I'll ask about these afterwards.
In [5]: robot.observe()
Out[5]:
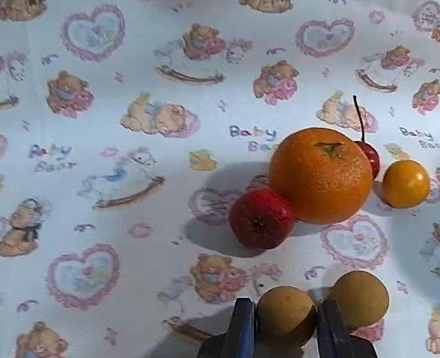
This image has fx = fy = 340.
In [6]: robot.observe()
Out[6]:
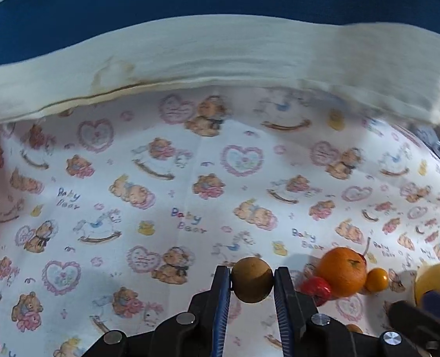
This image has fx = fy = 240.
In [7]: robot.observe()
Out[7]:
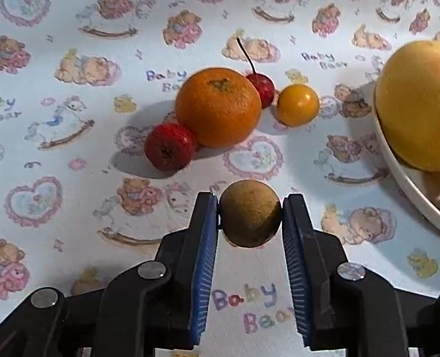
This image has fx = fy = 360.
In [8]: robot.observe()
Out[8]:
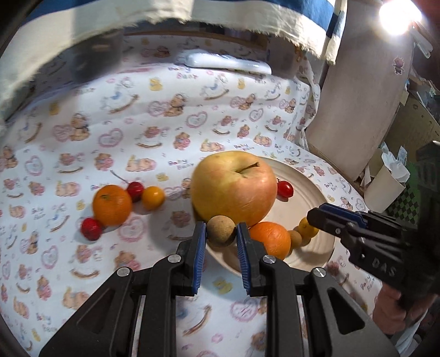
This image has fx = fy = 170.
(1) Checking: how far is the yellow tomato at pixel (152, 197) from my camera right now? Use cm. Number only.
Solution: 18.6
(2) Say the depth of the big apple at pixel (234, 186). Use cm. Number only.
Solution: 13.8
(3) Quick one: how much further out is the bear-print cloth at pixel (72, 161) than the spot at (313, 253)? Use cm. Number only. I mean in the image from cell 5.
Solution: 4.1
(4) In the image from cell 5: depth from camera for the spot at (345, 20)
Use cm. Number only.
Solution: 17.7
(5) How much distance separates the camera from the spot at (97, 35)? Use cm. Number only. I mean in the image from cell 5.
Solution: 16.9
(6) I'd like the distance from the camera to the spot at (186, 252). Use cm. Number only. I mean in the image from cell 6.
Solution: 20.3
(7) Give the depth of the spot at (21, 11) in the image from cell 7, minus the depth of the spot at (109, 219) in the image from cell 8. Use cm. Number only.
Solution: 3.2
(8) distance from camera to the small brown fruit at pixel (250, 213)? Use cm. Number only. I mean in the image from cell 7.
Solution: 12.1
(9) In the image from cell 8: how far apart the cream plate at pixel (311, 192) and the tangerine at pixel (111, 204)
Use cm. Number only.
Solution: 27.5
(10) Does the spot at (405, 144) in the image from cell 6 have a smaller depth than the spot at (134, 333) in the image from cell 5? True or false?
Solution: false
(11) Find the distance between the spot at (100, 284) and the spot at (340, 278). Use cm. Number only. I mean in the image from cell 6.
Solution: 20.1
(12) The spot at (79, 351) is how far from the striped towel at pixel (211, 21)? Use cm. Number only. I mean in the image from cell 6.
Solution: 21.8
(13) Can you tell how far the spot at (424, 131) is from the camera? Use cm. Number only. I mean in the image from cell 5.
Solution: 24.1
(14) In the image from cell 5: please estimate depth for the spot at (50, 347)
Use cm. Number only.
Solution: 11.6
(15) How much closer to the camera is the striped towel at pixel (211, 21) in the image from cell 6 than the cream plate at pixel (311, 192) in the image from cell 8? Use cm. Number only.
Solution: 12.8
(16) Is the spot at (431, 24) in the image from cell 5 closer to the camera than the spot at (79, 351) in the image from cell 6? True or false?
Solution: false
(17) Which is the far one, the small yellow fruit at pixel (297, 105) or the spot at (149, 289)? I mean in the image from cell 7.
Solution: small yellow fruit at pixel (297, 105)
